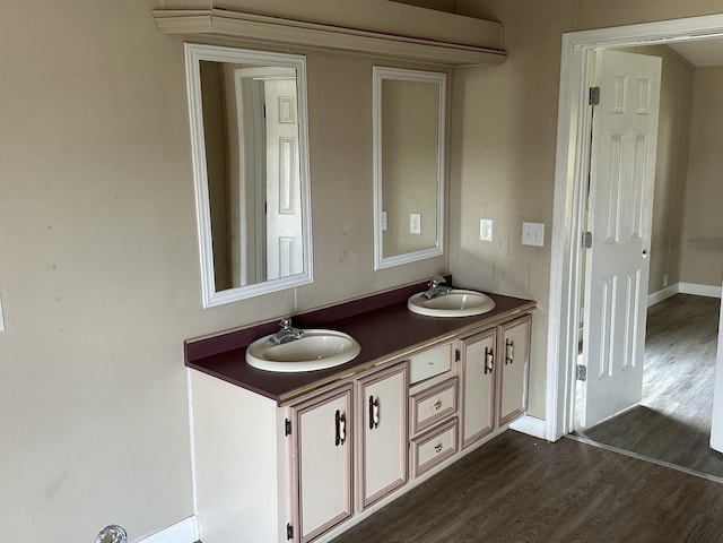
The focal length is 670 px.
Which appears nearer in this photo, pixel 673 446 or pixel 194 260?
pixel 194 260

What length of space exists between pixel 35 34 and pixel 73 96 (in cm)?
20

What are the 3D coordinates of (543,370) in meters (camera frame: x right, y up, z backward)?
(0.94, -0.51, -3.45)

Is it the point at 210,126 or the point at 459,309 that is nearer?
the point at 210,126

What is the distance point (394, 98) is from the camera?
10.6 ft

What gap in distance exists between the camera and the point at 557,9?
3.14 m

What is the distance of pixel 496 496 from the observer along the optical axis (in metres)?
2.97

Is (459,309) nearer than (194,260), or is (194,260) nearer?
(194,260)

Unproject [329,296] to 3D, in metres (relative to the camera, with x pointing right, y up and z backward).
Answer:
(-0.15, -0.11, -3.03)

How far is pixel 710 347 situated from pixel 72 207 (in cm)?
465

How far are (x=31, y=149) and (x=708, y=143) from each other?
6.12 metres

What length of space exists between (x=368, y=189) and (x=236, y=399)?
1262 millimetres

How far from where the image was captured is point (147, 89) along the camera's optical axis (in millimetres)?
2275

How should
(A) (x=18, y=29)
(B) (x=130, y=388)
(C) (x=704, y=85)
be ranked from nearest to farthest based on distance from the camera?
(A) (x=18, y=29) → (B) (x=130, y=388) → (C) (x=704, y=85)

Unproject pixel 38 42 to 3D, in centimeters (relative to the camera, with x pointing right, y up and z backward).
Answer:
(-96, 68, -200)

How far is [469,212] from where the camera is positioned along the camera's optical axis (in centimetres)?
360

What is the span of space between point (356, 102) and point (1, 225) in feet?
5.26

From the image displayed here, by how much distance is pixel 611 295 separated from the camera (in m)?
3.59

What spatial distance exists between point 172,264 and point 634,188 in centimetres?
248

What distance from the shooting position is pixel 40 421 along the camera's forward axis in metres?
2.12

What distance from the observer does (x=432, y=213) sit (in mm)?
3561

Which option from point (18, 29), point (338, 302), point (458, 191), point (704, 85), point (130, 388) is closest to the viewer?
point (18, 29)

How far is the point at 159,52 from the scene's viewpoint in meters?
2.29
